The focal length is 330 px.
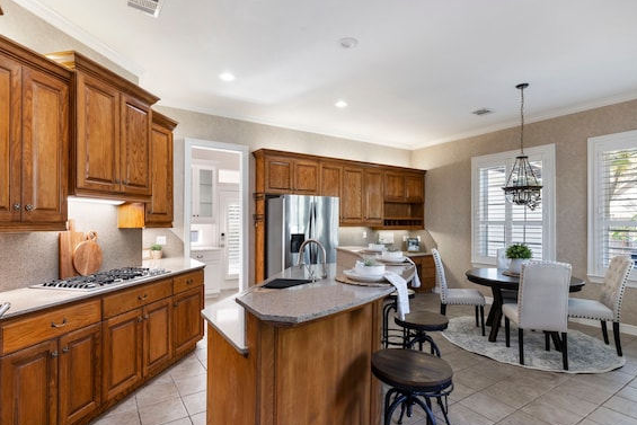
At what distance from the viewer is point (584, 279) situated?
4.53 meters

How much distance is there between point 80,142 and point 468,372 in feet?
12.3

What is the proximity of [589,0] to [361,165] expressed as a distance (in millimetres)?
3637

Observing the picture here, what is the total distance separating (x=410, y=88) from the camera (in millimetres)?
4014

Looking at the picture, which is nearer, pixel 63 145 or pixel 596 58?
pixel 63 145

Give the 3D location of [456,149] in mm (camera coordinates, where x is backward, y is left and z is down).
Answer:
(-6177, -2507, -1150)

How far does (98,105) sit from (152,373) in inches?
87.2

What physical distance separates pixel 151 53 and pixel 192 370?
3037mm

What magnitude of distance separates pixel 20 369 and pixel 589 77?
5.53 meters

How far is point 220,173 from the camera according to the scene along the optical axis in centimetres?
651

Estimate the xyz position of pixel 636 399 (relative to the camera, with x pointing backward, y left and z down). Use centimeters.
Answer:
(-265, -249, 147)

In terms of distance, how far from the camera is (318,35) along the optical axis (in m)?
2.87

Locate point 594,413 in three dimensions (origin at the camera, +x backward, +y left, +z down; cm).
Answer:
(-245, -201, 147)

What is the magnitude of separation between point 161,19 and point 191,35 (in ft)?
0.92

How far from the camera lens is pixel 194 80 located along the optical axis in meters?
3.73

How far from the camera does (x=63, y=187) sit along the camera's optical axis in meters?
2.22

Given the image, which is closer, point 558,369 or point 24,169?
point 24,169

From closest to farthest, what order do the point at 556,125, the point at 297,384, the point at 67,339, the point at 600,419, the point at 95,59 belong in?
the point at 297,384, the point at 67,339, the point at 600,419, the point at 95,59, the point at 556,125

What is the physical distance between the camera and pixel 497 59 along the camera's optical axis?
333 cm

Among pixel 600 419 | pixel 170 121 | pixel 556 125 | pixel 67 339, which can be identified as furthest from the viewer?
pixel 556 125

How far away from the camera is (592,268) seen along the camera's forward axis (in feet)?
14.6

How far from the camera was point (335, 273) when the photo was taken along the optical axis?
2.47 m

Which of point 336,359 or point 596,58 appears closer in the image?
point 336,359
